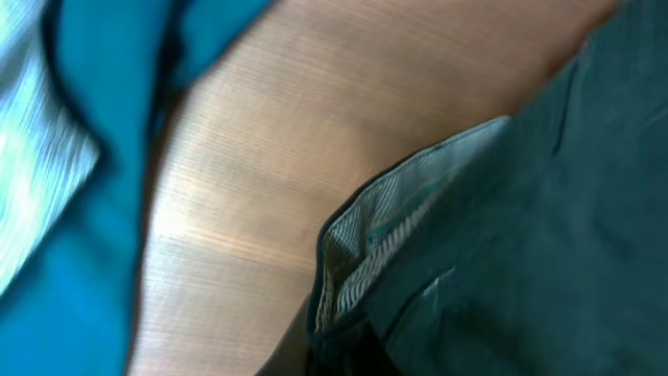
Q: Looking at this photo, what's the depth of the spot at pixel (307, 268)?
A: about 22.5 cm
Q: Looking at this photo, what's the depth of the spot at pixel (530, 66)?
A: about 21.5 cm
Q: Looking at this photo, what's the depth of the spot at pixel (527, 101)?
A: about 21.7 cm
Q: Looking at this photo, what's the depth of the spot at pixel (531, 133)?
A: about 20.9 cm
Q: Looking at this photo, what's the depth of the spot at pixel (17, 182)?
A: about 13.8 cm
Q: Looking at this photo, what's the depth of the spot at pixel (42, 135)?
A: about 13.5 cm
